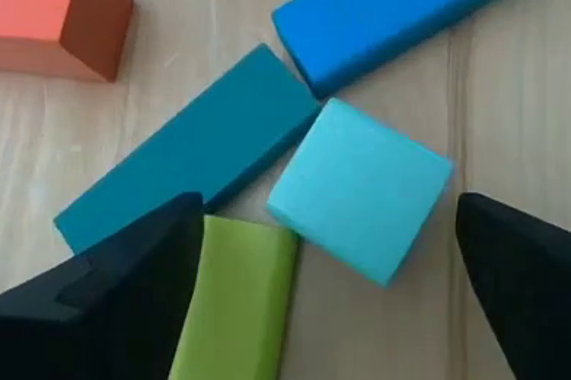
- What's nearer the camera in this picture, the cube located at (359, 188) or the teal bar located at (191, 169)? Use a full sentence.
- Comparing how far the cube located at (359, 188) and the teal bar located at (191, 169) are from the camera, the nearer is the cube.
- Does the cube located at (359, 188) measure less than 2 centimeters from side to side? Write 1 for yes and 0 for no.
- 0
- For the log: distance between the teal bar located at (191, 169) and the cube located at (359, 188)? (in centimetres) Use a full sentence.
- The Euclidean distance from the teal bar located at (191, 169) to the cube located at (359, 188) measures 4.5 centimeters.
